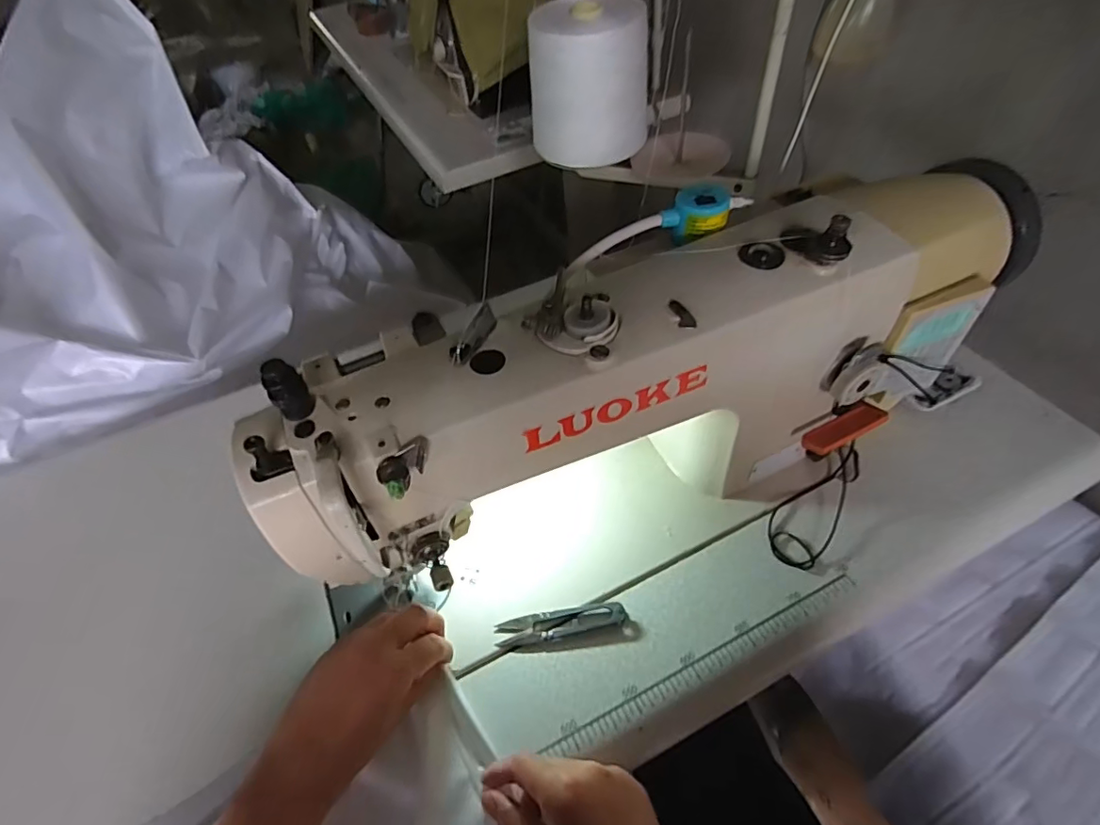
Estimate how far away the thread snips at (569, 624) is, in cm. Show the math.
Opposite edges: (495, 633), (626, 610)
Real size ≈ 10.6 cm
Apparent size = sqrt((626 - 495)^2 + (633 - 610)^2) = 133 px
Focal length ≈ 550 px
Depth = focal length * real size / apparent size = 550 * 10.6 / 133 = 43.8 cm
